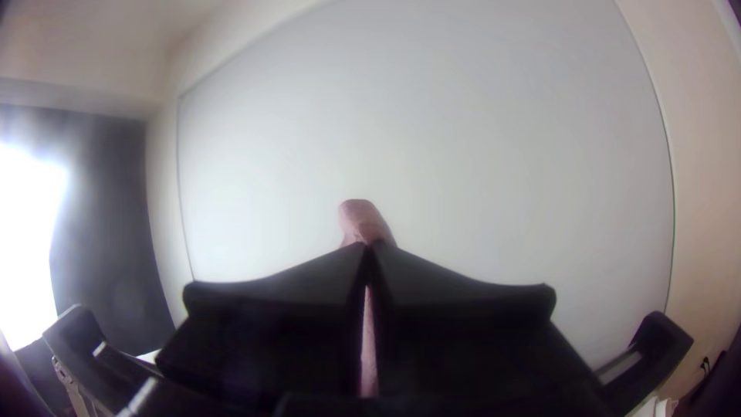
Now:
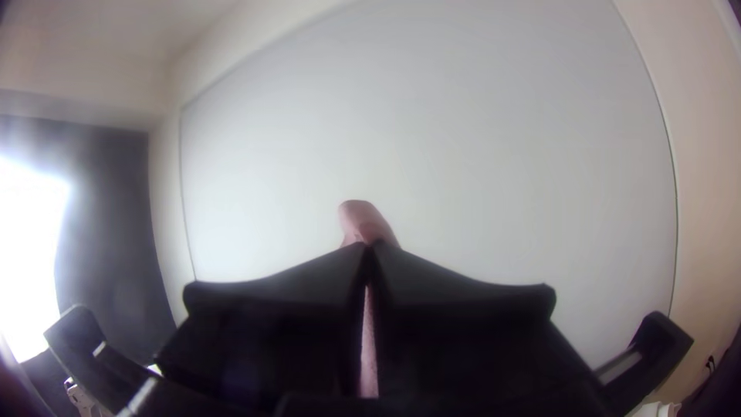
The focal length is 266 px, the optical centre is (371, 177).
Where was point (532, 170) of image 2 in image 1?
[528, 157]
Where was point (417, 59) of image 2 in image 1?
[414, 46]
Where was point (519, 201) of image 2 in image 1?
[516, 188]
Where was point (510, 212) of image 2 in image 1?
[507, 200]
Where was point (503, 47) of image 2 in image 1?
[500, 36]
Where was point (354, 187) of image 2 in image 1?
[350, 173]
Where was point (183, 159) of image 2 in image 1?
[180, 148]
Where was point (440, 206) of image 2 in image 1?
[436, 193]
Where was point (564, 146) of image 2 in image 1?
[561, 134]
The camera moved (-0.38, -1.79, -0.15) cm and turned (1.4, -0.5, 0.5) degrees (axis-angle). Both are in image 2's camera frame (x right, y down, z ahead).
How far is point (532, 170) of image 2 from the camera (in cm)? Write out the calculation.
Same point in image 1: (528, 157)
Lens distortion: too large to triangulate
Estimated depth ≈ 51.5 cm
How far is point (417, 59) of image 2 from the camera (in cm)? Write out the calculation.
Same point in image 1: (414, 46)
Lens distortion: too large to triangulate
Estimated depth ≈ 62.9 cm
